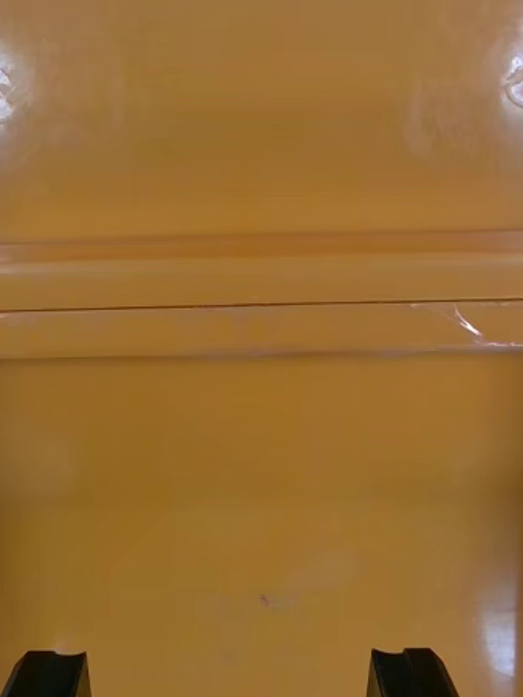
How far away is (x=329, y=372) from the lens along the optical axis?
0.881 ft

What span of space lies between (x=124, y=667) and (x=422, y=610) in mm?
146

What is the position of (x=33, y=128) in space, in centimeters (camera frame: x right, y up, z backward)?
(-9.0, 8.7, -24.5)

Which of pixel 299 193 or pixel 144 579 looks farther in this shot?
pixel 144 579

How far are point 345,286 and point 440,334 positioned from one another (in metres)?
0.034

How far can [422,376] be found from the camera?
270 millimetres

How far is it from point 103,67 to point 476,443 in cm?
22.0

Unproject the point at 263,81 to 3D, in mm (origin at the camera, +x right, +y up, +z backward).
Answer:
(0, 104, -244)

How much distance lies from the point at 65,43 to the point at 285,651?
11.16 inches

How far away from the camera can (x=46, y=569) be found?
283mm

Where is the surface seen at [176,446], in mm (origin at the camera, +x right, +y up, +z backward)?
(-38, -43, -273)

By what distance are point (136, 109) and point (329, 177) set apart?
0.265ft

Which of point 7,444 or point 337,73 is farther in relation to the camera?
point 7,444

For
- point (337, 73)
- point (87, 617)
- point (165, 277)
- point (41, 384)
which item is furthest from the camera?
point (87, 617)

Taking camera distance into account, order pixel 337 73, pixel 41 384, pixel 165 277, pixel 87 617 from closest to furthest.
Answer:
pixel 165 277 → pixel 337 73 → pixel 41 384 → pixel 87 617

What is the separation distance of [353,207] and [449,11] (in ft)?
0.263

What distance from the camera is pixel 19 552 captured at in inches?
11.08

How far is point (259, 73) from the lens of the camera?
24.4 cm

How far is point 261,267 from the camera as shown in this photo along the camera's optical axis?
19.5 cm

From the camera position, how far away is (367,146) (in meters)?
0.251

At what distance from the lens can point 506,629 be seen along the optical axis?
297 millimetres

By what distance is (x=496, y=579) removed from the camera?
291mm

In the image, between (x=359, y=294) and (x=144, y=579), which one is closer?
(x=359, y=294)
